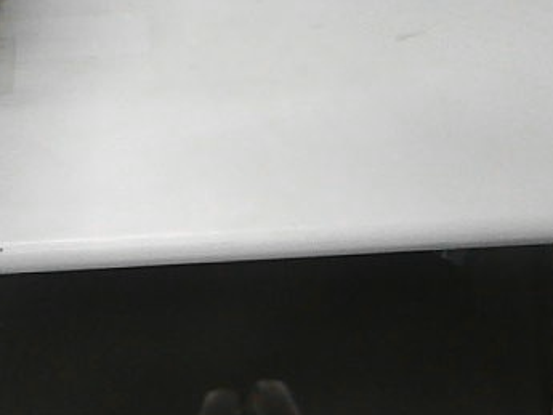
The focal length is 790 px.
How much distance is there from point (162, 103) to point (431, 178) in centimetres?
15.0

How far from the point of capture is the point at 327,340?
3.800 feet

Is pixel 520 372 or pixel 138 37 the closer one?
pixel 138 37

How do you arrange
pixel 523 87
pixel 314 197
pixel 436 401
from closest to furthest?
pixel 314 197
pixel 523 87
pixel 436 401

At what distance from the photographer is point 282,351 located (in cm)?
115.0

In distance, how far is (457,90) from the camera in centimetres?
44.0

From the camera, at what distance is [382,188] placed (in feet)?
1.348

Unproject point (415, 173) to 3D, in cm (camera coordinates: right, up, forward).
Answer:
(7.2, 1.7, 41.5)

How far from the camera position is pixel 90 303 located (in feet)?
3.888

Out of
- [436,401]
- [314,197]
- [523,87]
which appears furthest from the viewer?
[436,401]

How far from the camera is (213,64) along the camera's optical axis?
0.446m

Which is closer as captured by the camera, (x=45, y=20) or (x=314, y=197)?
(x=314, y=197)

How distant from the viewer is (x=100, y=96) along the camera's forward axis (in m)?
0.435

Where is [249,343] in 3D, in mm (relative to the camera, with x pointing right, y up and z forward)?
(-40, -201, 1156)

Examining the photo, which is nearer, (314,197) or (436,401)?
(314,197)

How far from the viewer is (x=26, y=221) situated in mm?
398

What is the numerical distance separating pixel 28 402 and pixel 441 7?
2.925 feet

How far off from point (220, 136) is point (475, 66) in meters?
0.148

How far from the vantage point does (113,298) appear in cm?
118.7

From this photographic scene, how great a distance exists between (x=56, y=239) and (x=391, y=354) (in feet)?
2.715

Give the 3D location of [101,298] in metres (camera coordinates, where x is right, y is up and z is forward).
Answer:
(-0.266, -0.139, 1.187)

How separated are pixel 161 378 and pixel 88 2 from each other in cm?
76.7

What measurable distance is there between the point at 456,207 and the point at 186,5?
0.196 m
